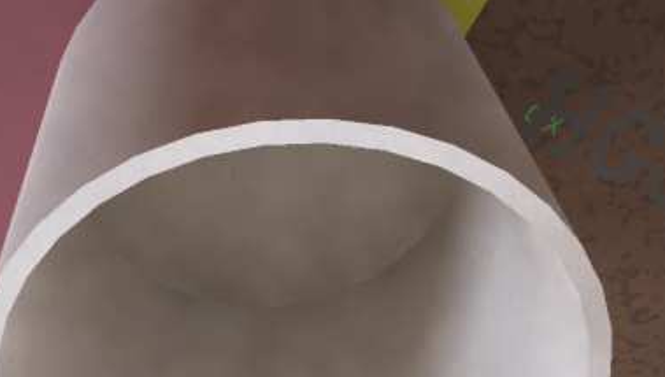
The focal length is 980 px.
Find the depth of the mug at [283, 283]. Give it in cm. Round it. 21
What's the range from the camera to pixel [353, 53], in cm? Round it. 13
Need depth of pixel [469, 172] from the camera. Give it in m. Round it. 0.12
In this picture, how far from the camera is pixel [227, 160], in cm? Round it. 20
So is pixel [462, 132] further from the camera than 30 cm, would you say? No
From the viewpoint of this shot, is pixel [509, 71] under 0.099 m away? No
